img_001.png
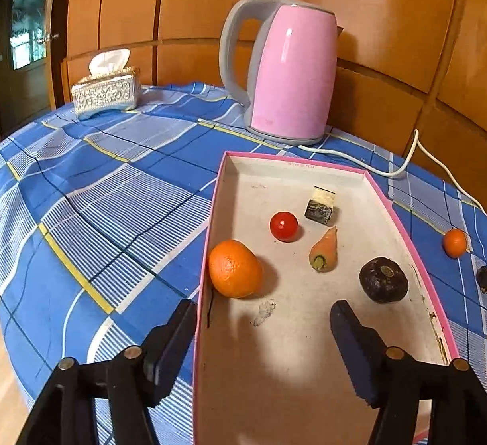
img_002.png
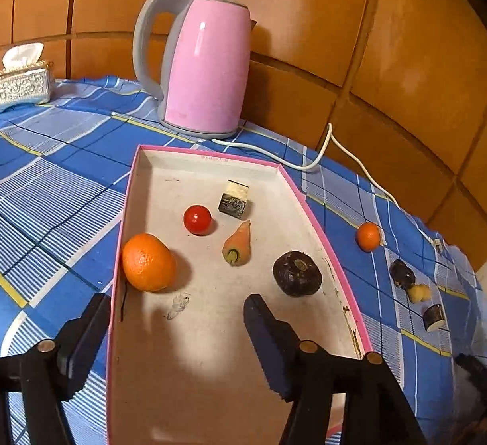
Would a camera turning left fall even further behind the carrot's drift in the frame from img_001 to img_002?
no
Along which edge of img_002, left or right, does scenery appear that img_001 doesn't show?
right
